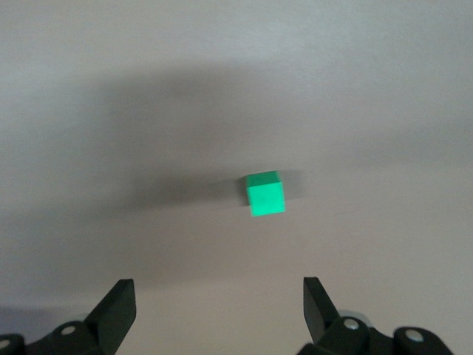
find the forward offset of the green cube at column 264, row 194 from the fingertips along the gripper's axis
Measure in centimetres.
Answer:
Estimated 14.6 cm.
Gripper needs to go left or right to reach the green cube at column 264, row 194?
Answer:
I'd say right.
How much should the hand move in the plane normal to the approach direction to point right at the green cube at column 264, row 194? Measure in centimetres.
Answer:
Shift 4.0 cm to the right and 2.7 cm up.
